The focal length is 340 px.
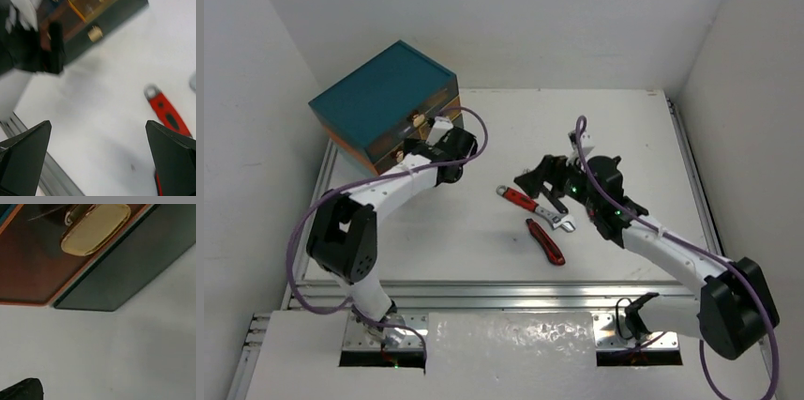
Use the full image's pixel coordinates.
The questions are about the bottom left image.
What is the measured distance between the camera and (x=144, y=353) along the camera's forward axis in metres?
0.300

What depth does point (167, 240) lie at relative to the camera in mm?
244

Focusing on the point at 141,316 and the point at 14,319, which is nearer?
the point at 141,316

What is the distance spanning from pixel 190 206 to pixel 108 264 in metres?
0.063

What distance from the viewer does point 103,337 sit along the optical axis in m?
0.330

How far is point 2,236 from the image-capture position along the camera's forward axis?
0.170 meters

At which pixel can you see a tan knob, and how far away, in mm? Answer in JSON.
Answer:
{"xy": [96, 225], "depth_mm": 178}

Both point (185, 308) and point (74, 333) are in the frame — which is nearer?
point (185, 308)

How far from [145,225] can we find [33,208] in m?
0.076

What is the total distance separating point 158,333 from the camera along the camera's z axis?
0.958 ft

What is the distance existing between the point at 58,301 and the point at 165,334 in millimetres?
97

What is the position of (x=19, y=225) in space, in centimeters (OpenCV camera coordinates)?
(-3.5, -3.4, 16.9)

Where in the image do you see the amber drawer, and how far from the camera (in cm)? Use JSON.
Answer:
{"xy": [34, 260], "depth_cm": 19.5}

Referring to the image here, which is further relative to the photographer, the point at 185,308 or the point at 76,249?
the point at 185,308

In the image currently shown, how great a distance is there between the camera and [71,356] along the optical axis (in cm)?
35.5

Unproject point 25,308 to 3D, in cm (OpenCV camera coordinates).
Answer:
(-8.0, 0.8, 40.2)

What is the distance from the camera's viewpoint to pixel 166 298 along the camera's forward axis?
0.948 ft

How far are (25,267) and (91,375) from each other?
0.557 feet

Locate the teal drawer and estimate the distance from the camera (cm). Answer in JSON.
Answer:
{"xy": [178, 221], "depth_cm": 22.8}

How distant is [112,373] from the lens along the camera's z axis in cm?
32.1
